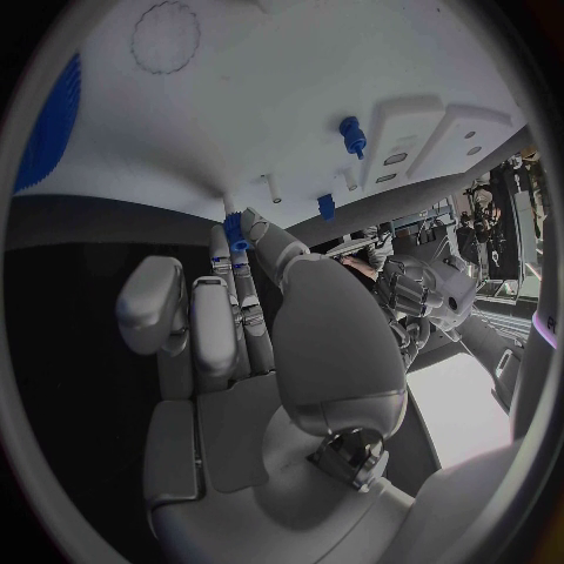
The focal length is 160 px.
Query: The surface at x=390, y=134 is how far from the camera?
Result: Around 75 millimetres
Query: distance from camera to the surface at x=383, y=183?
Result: Around 159 millimetres
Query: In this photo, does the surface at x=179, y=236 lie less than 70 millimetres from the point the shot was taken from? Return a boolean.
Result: False
